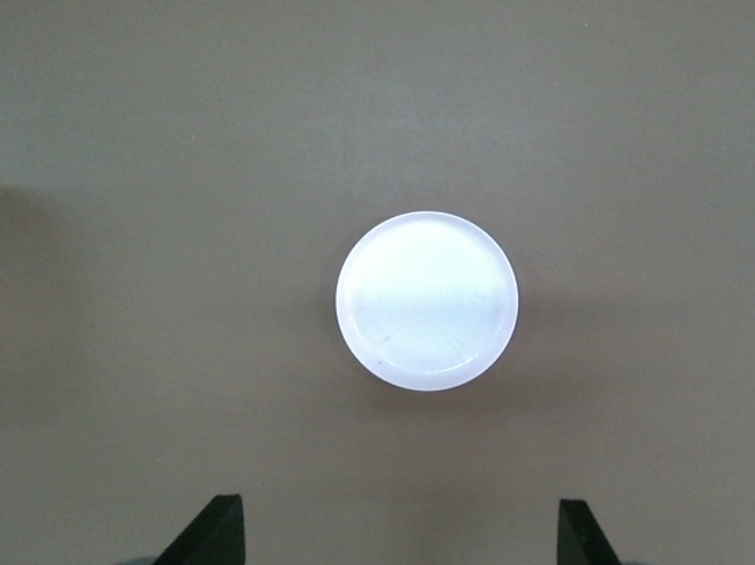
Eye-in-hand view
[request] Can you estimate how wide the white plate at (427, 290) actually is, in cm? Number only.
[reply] 18.4
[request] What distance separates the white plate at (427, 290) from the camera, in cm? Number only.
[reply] 54.8
